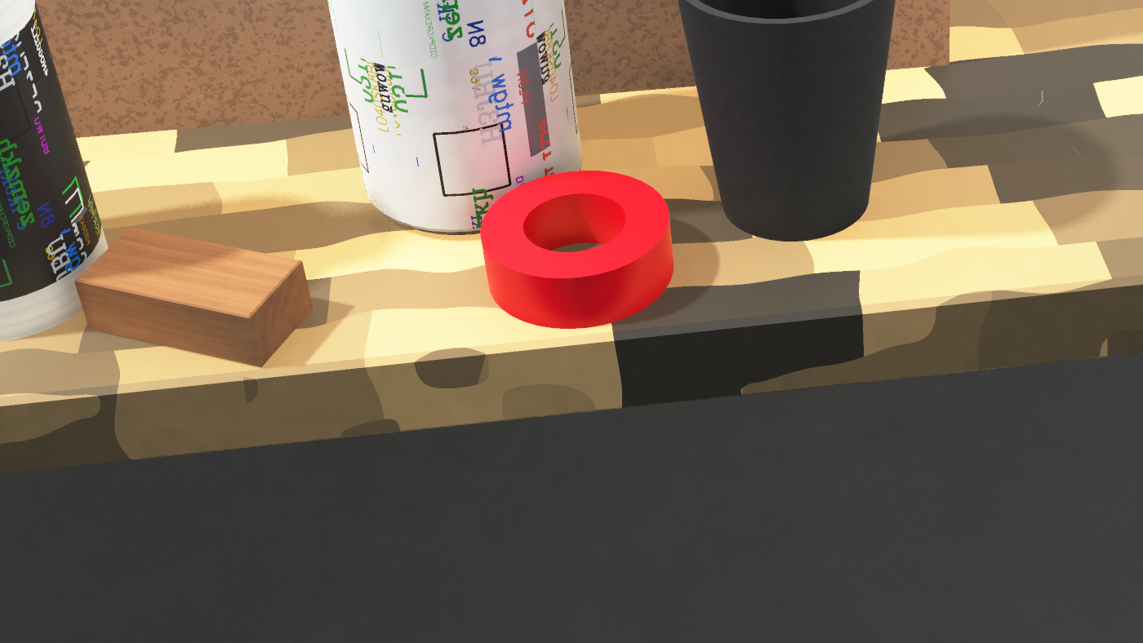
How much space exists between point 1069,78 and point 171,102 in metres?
0.317

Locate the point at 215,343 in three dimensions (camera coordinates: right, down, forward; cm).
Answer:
(-10.8, 0.7, 60.2)

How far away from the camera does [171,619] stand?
1.429m

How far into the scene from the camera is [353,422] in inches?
24.06

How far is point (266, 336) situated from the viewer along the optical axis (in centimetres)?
59.9

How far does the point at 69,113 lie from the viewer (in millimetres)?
716

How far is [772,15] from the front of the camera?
2.076ft

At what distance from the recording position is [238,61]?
0.703 metres

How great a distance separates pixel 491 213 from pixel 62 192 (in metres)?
0.133

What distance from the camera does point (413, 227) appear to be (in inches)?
25.41

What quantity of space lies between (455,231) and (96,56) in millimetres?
158

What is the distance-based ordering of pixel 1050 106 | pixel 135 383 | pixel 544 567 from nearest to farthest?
pixel 135 383
pixel 1050 106
pixel 544 567

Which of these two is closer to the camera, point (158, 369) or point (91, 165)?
point (158, 369)

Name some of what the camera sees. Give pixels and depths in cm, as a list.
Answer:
- block [195,295]: 60.0 cm

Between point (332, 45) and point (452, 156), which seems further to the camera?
point (332, 45)

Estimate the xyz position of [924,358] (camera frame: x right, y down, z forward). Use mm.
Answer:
(108, 11, 605)

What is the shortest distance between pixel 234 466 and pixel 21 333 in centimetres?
94.6

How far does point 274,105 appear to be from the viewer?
71.3cm
